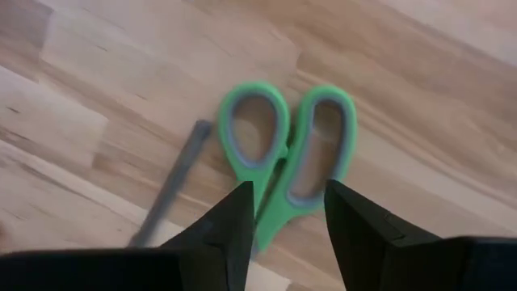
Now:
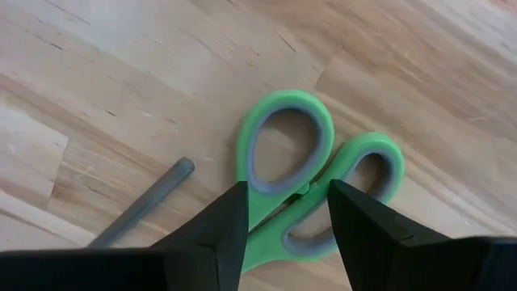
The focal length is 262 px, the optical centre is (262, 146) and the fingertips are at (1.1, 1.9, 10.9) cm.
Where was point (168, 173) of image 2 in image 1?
[190, 137]
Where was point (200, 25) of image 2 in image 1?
[208, 26]
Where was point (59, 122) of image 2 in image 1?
[101, 106]
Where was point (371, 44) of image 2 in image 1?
[338, 31]
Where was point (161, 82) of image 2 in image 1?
[180, 70]
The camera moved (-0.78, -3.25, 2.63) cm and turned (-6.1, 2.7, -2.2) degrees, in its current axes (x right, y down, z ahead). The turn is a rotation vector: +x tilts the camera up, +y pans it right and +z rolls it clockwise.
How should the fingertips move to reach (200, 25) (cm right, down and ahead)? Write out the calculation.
Same point in image 1: (208, 26)
Lens distortion: small
Corrected for the turn = (208, 26) rotated by (6.1, -2.7, 2.2) degrees = (197, -14)
Disparity in y = -14 - 25 = -39 px
Pixels from centre = -14 - 146 = -160 px
Depth = (focal length * move down - pixels from centre * move ahead) / disparity = (262 * (-3.25) - (-160) * 2.63) / (-39) = (-851.5 - (-420.8)) / (-39) = -430.7 / (-39) = 11.0 cm
Right of the camera = (x - centre x) * depth / focal length = (200 - 262) * 11.0 / 262 = -2.6 cm
Down from the camera = (y - centre y) * depth / focal length = (25 - 146) * 11.0 / 262 = -5.1 cm
From the fingertips = (right, down, depth) - fingertips = (-2.6, -5.1, 11.0) - (1.1, 1.9, 10.9) = (-3.7, -7.0, 0.1) cm
Between the fingers? no
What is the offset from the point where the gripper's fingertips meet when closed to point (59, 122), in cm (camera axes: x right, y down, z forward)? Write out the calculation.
Same point in image 1: (101, 106)
Lens distortion: small
Corrected for the turn = (101, 106) rotated by (6.1, -2.7, 2.2) degrees = (82, 68)
Disparity in y = 68 - 122 = -54 px
Pixels from centre = 68 - 146 = -78 px
Depth = (focal length * move down - pixels from centre * move ahead) / disparity = (262 * (-3.25) - (-78) * 2.63) / (-54) = (-851.5 - (-205.14)) / (-54) = -646.36 / (-54) = 12.0 cm
Right of the camera = (x - centre x) * depth / focal length = (59 - 262) * 12.0 / 262 = -9.3 cm
Down from the camera = (y - centre y) * depth / focal length = (122 - 146) * 12.0 / 262 = -1.1 cm
From the fingertips = (right, down, depth) - fingertips = (-9.3, -1.1, 12.0) - (1.1, 1.9, 10.9) = (-10.4, -3.0, 1.1) cm
Between the fingers? no
